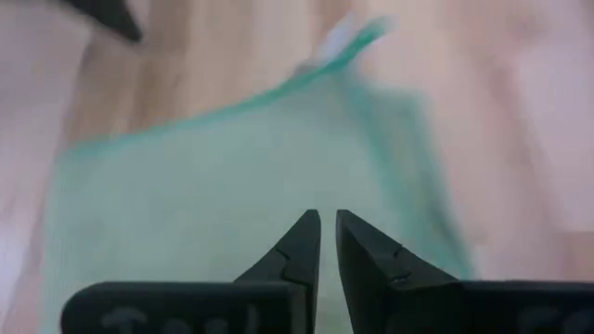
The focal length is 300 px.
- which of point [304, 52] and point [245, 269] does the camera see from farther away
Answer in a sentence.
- When point [304, 52] and point [245, 269] are compared by camera distance, the farther is point [304, 52].
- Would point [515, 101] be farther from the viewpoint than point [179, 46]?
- no
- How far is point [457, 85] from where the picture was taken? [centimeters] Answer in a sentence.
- The distance between the lens and point [457, 85] is 20.1 cm.
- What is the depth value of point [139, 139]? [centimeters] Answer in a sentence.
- Point [139, 139] is at a depth of 19.8 cm.
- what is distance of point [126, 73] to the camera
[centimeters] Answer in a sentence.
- In this image, the depth of point [126, 73] is roughly 21.9 cm.
